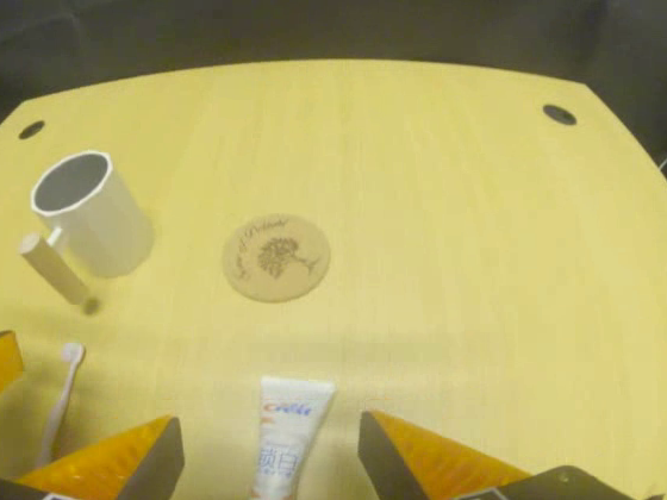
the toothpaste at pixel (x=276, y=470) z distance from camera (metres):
0.186
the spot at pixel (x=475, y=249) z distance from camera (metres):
0.333
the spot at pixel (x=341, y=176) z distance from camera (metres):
0.393
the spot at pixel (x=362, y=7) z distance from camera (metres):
0.482
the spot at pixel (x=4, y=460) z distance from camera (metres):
0.184
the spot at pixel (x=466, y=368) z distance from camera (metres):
0.265
